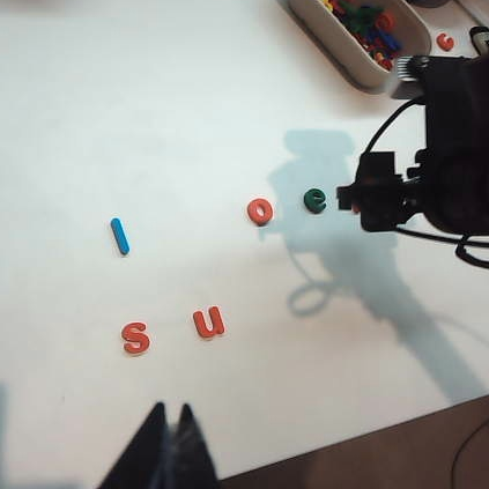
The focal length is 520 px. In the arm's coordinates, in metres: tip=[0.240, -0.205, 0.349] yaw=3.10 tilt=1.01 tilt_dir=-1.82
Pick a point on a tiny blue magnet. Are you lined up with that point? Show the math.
Tiny blue magnet: at (116, 226)
Going straight down, the gripper lands at: (57, 462)
Gap right in the image ≈ 0.017 m
Gap up in the image ≈ 0.178 m
Image right, in the arm's axes = (cos(yaw), sin(yaw)) = (cos(3.10), sin(3.10)) = (-0.999, 0.042)
Image up, in the arm's axes = (-sin(yaw), cos(yaw)) = (-0.042, -0.999)
Move = gap right * image right + gap up * image up = 0.017 * (-0.999, 0.042) + 0.178 * (-0.042, -0.999) = (-0.024, -0.177) m
New position = tip + move = (0.240, -0.205) + (-0.024, -0.177) = (0.216, -0.382) m
Length of the move = sqrt((-0.024)^2 + (-0.177)^2) = 0.179 m
Lined up (within 0.02 m)? 0.179 >= 0.02, so no
